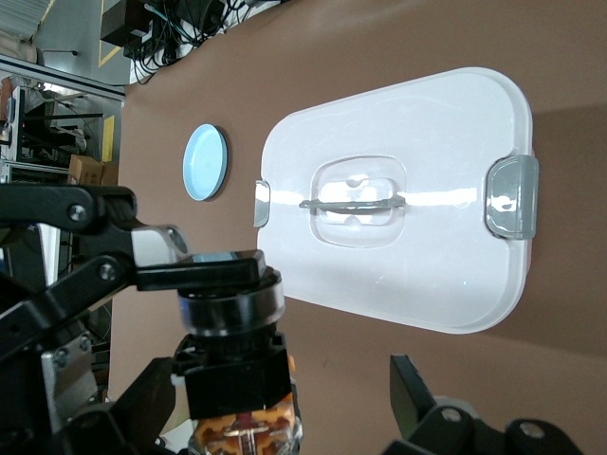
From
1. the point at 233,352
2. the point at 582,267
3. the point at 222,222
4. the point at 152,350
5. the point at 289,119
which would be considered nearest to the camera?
the point at 233,352

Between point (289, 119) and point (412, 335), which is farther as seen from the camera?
point (412, 335)

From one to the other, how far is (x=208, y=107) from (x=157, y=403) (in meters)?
0.877

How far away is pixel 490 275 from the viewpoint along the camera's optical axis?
0.297 m

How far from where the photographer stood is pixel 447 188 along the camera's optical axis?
12.85 inches

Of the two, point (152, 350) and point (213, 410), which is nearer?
point (213, 410)

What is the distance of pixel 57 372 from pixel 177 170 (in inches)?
37.94

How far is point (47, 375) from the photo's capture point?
106 millimetres

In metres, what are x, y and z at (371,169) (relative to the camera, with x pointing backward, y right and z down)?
(-0.388, 0.069, -0.063)

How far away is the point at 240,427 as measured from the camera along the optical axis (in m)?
0.109

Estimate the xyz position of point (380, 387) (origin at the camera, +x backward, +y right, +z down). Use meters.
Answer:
(-0.538, 0.110, 0.233)

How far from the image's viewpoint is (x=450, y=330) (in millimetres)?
323

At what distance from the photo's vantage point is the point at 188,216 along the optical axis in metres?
0.956

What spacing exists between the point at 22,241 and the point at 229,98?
0.730 meters

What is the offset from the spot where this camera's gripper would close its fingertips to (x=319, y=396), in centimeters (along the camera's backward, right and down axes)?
(-45.5, 3.3, 22.4)

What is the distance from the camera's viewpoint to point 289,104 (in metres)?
0.702

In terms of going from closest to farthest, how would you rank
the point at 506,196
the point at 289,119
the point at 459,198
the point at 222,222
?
the point at 506,196 → the point at 459,198 → the point at 289,119 → the point at 222,222

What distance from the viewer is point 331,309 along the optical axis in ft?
1.998

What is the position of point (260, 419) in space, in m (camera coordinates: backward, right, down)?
(-0.109, -0.014, 0.057)

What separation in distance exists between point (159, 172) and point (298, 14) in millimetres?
620

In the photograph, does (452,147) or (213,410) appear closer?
(213,410)

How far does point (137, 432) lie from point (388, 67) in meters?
0.563

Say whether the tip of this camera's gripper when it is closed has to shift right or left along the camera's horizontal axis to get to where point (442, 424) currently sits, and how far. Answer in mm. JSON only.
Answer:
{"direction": "right", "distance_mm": 48}

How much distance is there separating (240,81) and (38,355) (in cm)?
80.4

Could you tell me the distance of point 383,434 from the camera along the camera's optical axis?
1.741ft

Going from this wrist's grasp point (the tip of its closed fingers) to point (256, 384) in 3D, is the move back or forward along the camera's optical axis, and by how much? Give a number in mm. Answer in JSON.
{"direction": "back", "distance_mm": 58}

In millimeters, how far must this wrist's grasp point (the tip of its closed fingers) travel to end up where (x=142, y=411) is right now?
61
